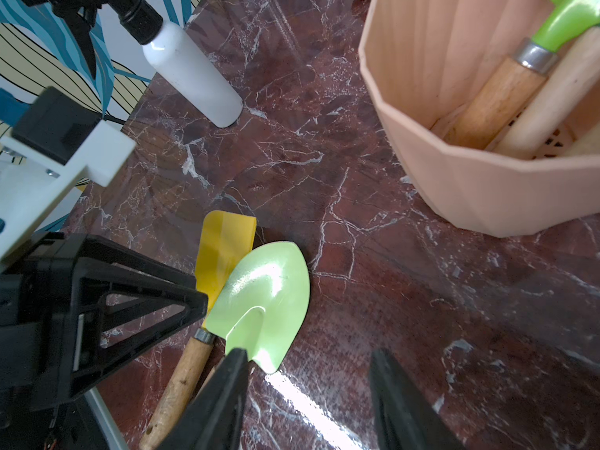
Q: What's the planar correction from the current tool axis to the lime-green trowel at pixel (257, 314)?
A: 44 millimeters left / 86 millimeters down
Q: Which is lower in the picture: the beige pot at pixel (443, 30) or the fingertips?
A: The fingertips
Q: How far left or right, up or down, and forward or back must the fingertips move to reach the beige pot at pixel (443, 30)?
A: 84 millimeters right / 109 millimeters up / 133 millimeters forward
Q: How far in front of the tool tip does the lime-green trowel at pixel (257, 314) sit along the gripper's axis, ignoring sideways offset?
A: About 102 millimeters
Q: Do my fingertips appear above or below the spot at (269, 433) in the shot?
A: Above
